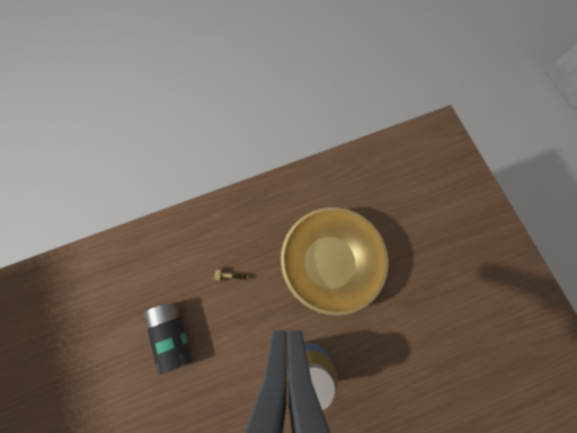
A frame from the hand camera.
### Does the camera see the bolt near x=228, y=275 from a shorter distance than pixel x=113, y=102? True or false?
True

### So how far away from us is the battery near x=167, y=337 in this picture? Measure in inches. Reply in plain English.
The range from the camera to the battery near x=167, y=337 is 11.2 in.

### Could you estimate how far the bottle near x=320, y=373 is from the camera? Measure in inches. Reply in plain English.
The distance between the lens and the bottle near x=320, y=373 is 8.9 in.

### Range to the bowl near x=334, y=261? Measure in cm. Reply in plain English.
The bowl near x=334, y=261 appears at a camera distance of 32.8 cm.

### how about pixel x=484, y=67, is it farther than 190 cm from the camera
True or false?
False

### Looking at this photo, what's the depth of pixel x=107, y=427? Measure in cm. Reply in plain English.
The distance between the lens and pixel x=107, y=427 is 29.4 cm.

